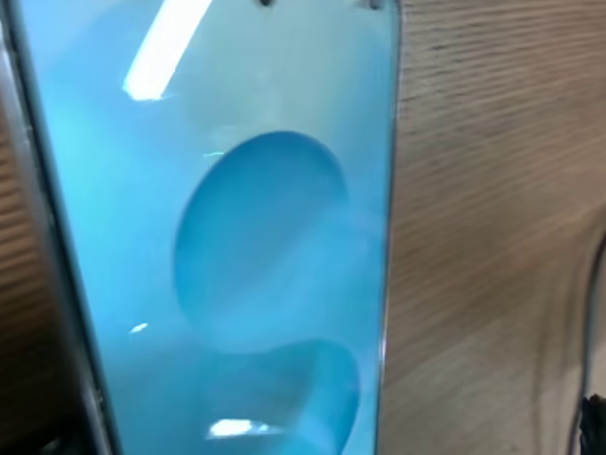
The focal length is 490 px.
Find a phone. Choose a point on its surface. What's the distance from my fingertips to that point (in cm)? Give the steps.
Where the fingertips would meet: at (362, 418), depth: about 9.5 cm
Phone: at (198, 87), depth: about 7.6 cm
Forward = object depth - fingertip depth = 7.6 - 9.5 = -1.9 cm
Right of the fingertips: about -2.6 cm
Down from the fingertips: about -5.9 cm
Distance = sqrt(forward^2 + right^2 + down^2) = sqrt((-1.9)^2 + (-2.6)^2 + (-5.9)^2) = 6.7 cm
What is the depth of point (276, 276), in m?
0.10
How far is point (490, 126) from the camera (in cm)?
13.8
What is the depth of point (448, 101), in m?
0.12
